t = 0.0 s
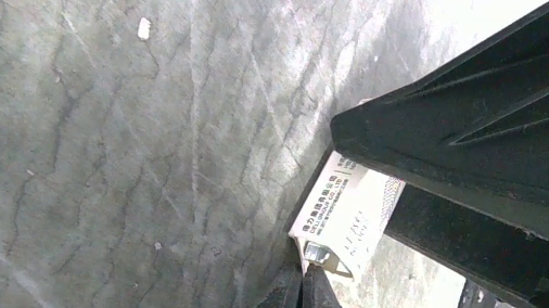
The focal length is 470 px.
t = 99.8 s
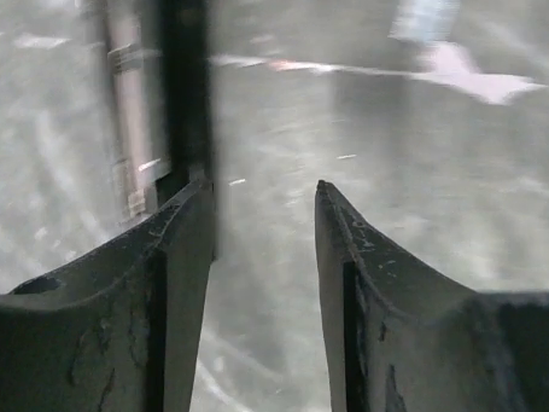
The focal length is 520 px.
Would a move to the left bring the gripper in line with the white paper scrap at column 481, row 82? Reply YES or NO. NO.
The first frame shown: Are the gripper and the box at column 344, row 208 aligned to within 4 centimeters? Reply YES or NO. YES.
